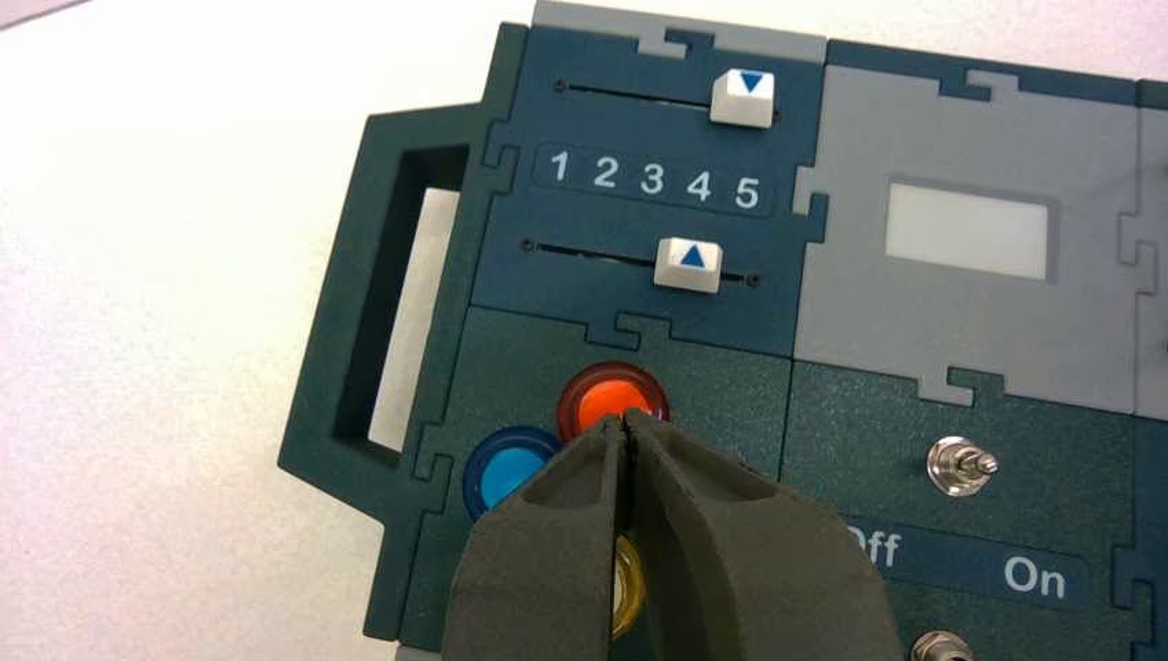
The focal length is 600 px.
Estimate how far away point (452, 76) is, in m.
0.296
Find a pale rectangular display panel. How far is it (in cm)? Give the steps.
Position in the image: (967, 232)
Edges: (887, 219), (1046, 243)
Span in pixels = √((1046 − 887)² + (243 − 219)²) = 161 px
Actual span ≈ 5.0 cm
Depth = focal length × actual span ÷ span in pixels = 600 × 5.0 ÷ 161 = 18.6 cm
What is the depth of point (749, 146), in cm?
19.2
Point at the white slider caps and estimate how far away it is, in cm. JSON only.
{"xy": [687, 266], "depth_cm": 17.0}
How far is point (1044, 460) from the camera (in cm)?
17.1
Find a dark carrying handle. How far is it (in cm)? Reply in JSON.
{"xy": [351, 295], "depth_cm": 18.8}
